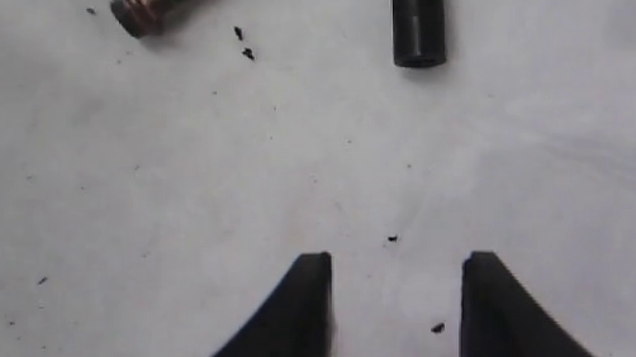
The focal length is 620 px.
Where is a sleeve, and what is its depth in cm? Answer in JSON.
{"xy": [418, 13], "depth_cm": 20.8}
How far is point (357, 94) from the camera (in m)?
0.22
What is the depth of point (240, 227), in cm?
21.2
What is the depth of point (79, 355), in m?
0.21
